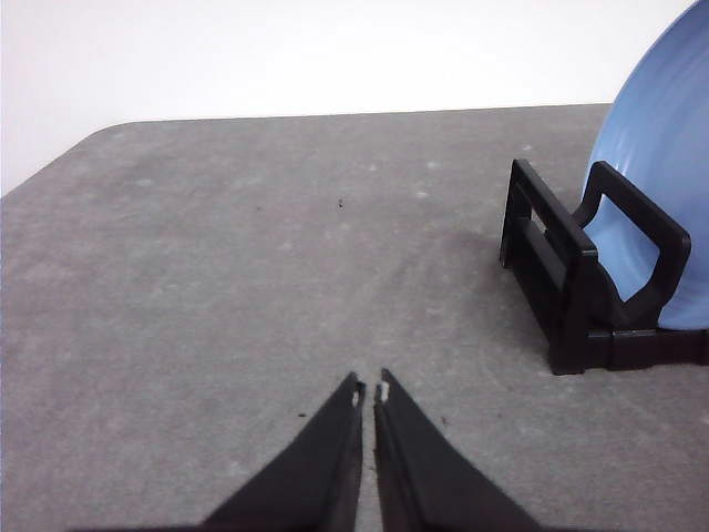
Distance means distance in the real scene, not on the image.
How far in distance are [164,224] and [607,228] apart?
360mm

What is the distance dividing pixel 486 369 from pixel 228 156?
1.383 feet

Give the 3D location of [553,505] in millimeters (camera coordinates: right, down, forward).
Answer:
(78, 102, 215)

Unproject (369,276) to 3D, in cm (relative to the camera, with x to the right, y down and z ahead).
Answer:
(0.1, 0.8, 36.7)

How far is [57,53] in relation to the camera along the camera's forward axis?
0.664 meters

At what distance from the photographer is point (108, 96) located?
2.277 feet

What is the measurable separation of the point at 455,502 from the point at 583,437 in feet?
0.656

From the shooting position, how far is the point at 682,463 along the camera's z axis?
0.749ft

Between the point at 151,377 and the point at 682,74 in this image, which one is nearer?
the point at 151,377

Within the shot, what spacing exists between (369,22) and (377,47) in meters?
0.030

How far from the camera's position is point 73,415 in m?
0.269

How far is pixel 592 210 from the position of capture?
0.346 metres

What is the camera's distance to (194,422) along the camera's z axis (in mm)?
261

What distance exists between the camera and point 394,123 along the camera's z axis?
658mm

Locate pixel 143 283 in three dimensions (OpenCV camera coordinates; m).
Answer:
(-0.166, 0.013, 0.372)

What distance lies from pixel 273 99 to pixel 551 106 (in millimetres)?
379

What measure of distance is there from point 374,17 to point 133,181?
35.6 cm

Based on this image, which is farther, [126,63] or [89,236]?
[126,63]

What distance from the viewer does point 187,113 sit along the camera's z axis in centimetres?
70.5

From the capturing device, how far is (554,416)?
255 millimetres

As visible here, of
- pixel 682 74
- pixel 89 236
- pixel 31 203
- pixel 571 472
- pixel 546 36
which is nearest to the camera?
pixel 571 472

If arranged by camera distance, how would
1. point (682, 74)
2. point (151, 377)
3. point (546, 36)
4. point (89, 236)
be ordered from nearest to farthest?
1. point (151, 377)
2. point (682, 74)
3. point (89, 236)
4. point (546, 36)

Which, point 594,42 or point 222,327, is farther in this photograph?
point 594,42
